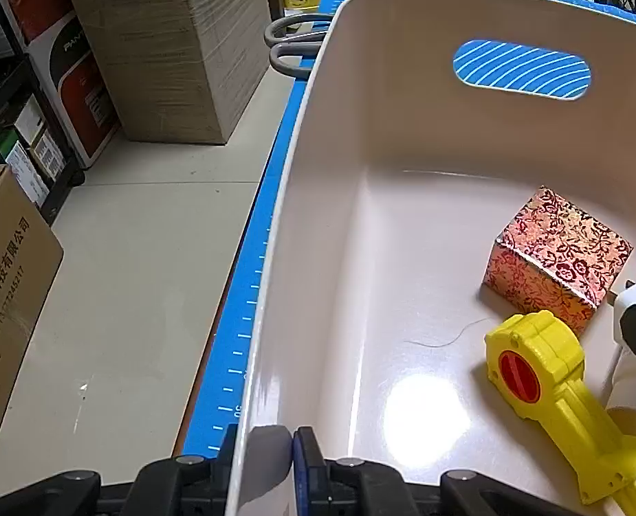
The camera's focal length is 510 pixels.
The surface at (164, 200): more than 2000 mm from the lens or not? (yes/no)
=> no
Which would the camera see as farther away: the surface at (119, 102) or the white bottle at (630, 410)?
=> the surface at (119, 102)
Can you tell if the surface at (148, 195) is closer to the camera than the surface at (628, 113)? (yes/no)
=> no
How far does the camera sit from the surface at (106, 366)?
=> approximately 749 mm
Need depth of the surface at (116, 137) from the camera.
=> approximately 1092 mm
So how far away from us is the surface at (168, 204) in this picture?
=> approximately 953 mm
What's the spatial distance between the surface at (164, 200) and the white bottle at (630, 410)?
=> approximately 905 mm
